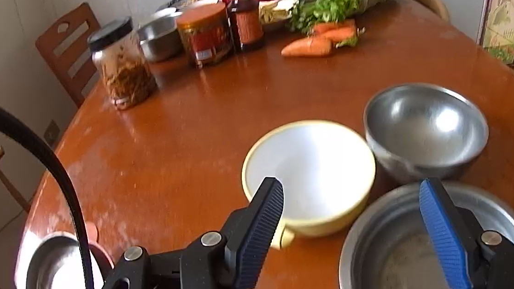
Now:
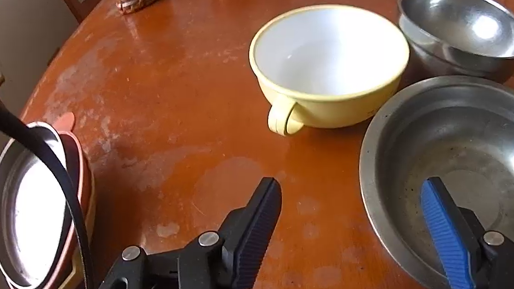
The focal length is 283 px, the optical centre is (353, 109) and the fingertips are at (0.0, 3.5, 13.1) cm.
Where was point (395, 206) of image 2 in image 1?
out of view
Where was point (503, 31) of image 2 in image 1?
[463, 122]
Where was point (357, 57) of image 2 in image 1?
[333, 174]
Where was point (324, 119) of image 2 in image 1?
[310, 234]
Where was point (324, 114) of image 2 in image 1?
[309, 232]
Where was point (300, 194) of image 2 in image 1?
out of view
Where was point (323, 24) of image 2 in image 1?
[302, 141]
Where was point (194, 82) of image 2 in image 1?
[196, 193]
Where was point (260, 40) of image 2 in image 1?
[250, 162]
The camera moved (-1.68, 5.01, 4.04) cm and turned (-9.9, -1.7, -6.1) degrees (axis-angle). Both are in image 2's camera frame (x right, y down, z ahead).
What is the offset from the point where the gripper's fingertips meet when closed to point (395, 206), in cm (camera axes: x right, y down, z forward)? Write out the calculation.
Match in image 1: out of view, so can't triangulate
Depth by eye ≈ 15.0 cm
Right of the camera ≈ 2.3 cm
Down from the camera ≈ 5.4 cm
From the fingertips = (right, down, depth) - fingertips = (2.3, 5.4, 15.0) - (0.0, 3.5, 13.1) = (2.3, 1.9, 1.9) cm
Between the fingers? no
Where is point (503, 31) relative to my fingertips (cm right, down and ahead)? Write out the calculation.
Match in image 1: (463, 122)
Lens distortion: too large to triangulate
Depth by eye ≈ 22.7 cm
Right of the camera ≈ 13.7 cm
Down from the camera ≈ -7.2 cm
From the fingertips = (right, down, depth) - fingertips = (13.7, -7.2, 22.7) - (0.0, 3.5, 13.1) = (13.7, -10.7, 9.6) cm
Between the fingers? no
